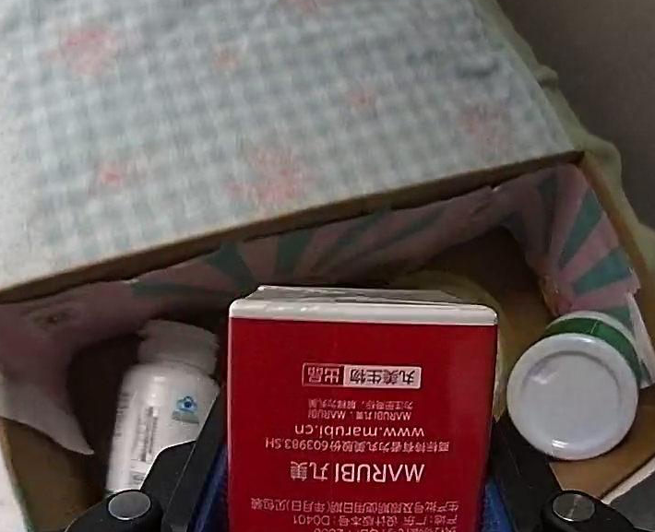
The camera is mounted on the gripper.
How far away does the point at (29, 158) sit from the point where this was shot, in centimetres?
Roughly 30.4 cm.
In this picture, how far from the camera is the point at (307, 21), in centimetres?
Roughly 38.5 cm.
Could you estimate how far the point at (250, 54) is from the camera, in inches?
Roughly 14.3 in.
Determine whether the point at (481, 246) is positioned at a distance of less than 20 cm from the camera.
No.
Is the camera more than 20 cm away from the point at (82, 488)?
Yes.
